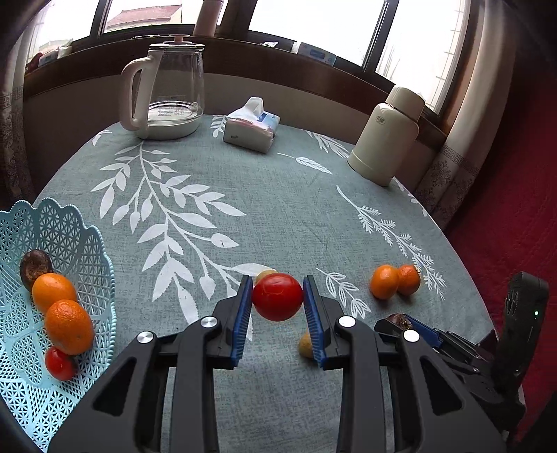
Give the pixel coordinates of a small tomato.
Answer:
[59, 364]

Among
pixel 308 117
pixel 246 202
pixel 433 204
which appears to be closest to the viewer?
pixel 246 202

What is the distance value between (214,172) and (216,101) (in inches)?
15.72

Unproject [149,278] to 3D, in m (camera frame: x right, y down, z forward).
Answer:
(-0.113, 0.045, 0.164)

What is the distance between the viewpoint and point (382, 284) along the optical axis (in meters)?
0.210

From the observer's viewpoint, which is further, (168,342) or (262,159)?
(262,159)

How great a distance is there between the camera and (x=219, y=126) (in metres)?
0.432

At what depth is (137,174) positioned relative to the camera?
0.247 meters

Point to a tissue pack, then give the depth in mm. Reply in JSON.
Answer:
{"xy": [251, 126], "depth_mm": 361}

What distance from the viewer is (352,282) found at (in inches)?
9.09

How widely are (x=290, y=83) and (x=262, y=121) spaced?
29.9 cm

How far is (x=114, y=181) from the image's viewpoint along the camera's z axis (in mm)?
221

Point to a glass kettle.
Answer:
(167, 91)

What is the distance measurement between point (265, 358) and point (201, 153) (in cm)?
30.7

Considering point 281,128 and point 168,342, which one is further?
point 281,128

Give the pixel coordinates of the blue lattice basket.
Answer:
[69, 230]

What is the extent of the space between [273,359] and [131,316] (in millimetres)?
121

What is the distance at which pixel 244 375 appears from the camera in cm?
13.2

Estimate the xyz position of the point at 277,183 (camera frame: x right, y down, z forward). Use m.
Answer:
(0.002, -0.069, 0.322)

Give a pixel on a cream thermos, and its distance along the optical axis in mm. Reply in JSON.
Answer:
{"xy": [386, 135], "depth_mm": 398}

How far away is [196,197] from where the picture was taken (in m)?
0.254

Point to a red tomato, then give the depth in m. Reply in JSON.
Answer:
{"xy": [277, 301], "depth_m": 0.110}

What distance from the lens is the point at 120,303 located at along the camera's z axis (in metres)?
0.137
